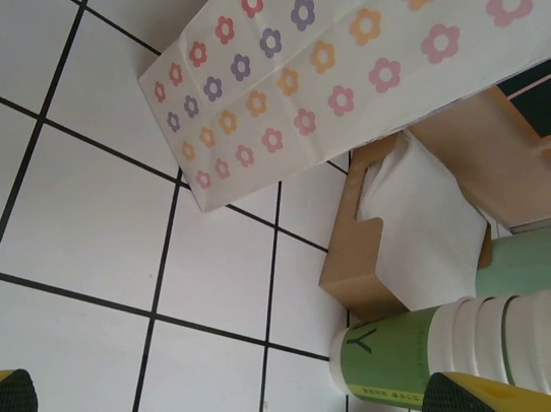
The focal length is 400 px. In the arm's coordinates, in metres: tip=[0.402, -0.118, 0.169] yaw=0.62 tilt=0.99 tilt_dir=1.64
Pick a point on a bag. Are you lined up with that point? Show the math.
Bag: at (267, 88)
Spot straight below the gripper: (42, 384)
Gap right in the image: about 0.070 m
Gap up in the image: about 0.155 m
Image right, in the arm's axes = (cos(yaw), sin(yaw)) = (cos(0.62), sin(0.62)) = (0.814, 0.581)
Image up, in the arm's axes = (-sin(yaw), cos(yaw)) = (-0.581, 0.814)
Move = gap right * image right + gap up * image up = 0.070 * (0.814, 0.581) + 0.155 * (-0.581, 0.814) = (-0.033, 0.167) m
New position = tip + move = (0.402, -0.118) + (-0.033, 0.167) = (0.369, 0.049) m
Distance to move = sqrt((-0.033)^2 + 0.167^2) = 0.170 m
Lined up (within 0.02 m)? 0.170 >= 0.02, so no
